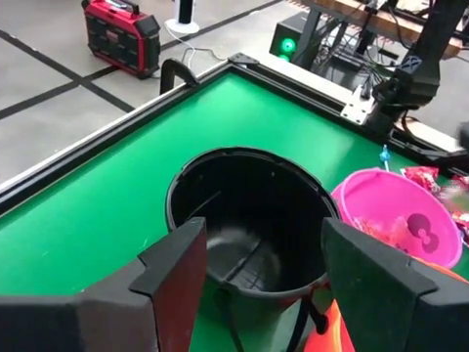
1. Work out how far the gripper fingertips are from the black bucket near x=247, y=220. In centimeters, please. Leave out the unit.
31.8
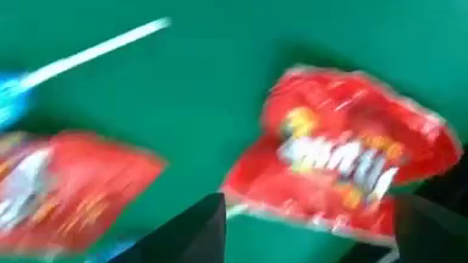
2. Work out how far the gripper fingertips are from the red packet near x=352, y=153. In centimeters, please. Leave out the unit.
4.7
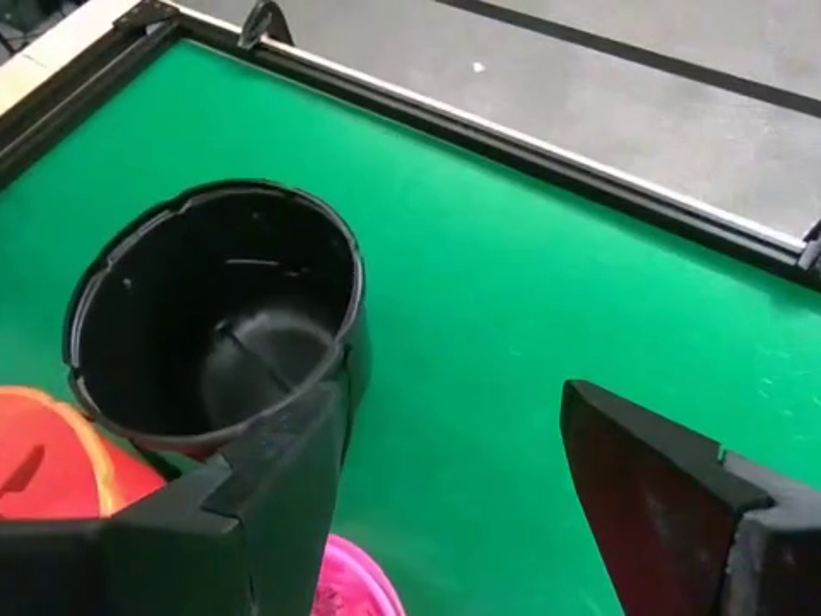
3. Work out how far the gripper fingertips are from the black bucket near x=221, y=325. In centimeters, please. Leave out the unit.
37.0
